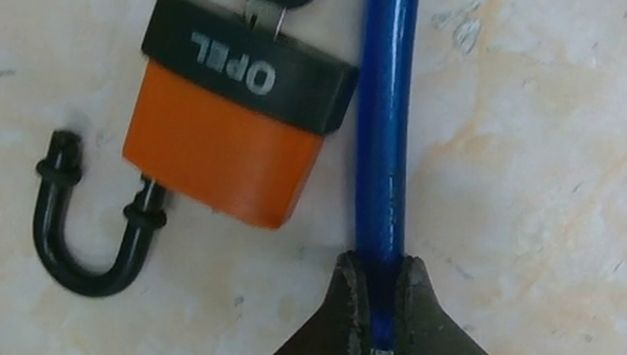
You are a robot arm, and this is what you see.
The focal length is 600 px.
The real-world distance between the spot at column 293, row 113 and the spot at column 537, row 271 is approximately 7.3 cm.
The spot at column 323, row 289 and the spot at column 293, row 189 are 3.3 cm apart.
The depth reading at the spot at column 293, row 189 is 13.7 cm.
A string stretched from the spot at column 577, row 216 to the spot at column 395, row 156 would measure 4.8 cm.
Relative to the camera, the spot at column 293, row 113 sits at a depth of 12.9 cm.
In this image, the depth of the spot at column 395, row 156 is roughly 13.8 cm.
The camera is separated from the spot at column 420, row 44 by 14.3 cm.
